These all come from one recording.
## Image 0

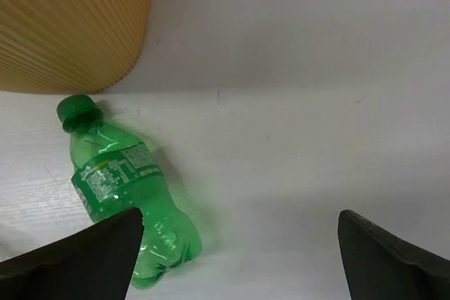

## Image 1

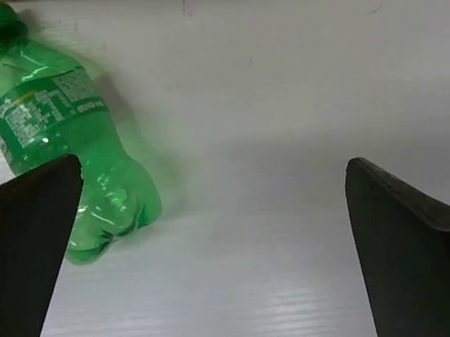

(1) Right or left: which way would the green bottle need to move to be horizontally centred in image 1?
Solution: right
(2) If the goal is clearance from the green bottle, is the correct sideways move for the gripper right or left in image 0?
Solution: right
